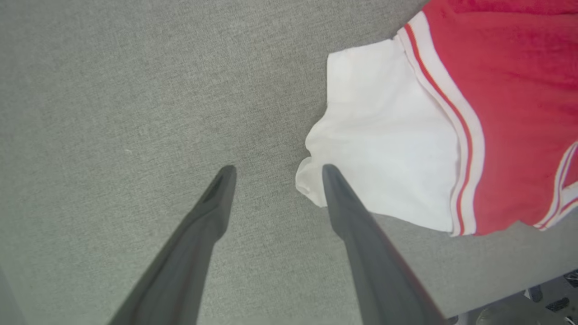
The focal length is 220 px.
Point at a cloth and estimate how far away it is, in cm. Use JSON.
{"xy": [382, 134], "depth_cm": 15.6}
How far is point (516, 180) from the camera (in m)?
0.15
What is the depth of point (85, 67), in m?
0.17
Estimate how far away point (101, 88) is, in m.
0.17
